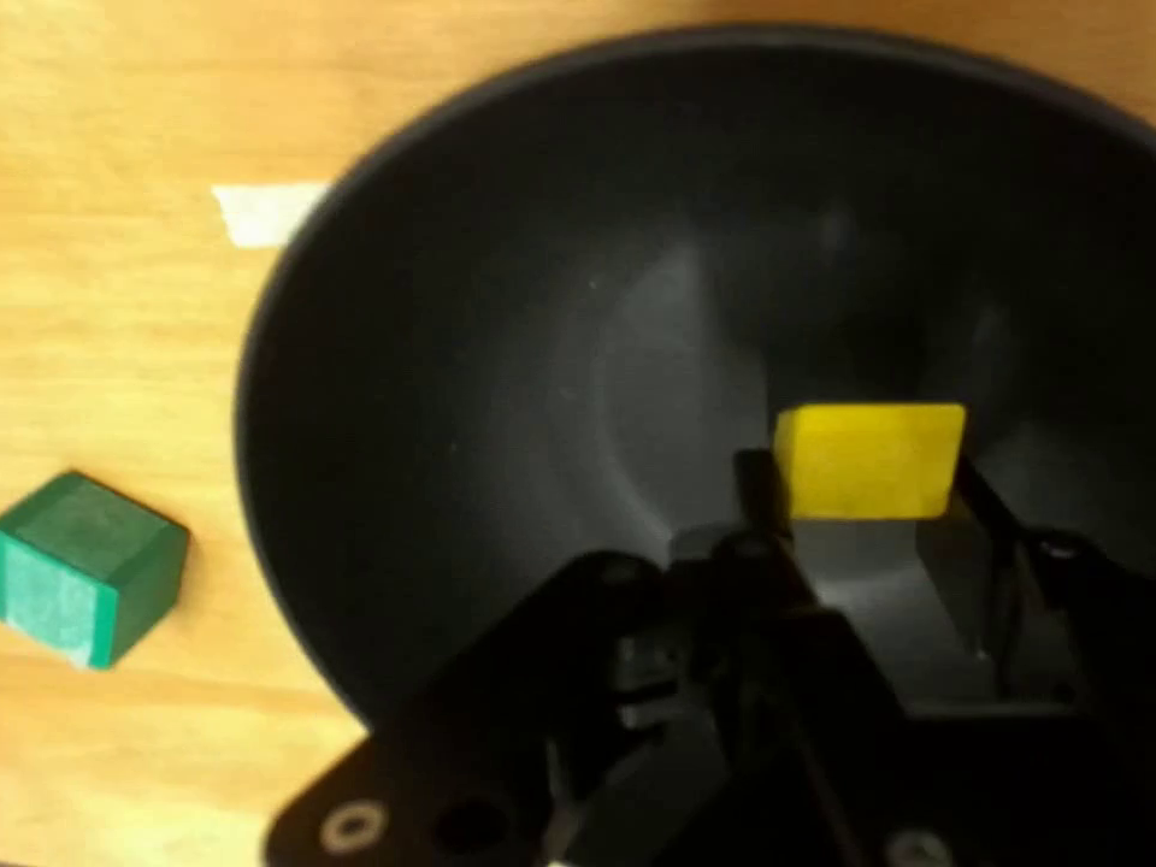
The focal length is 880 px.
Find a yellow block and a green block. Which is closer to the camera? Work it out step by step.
Yellow block: at (874, 463), depth ≈ 14.3 cm
Green block: at (84, 573), depth ≈ 22.9 cm
Comparison: 14.3 < 22.9
Closer: yellow block
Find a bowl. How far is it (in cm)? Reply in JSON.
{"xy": [436, 349], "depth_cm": 16.0}
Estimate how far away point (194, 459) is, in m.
0.24
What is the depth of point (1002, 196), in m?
0.14
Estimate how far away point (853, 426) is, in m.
0.14
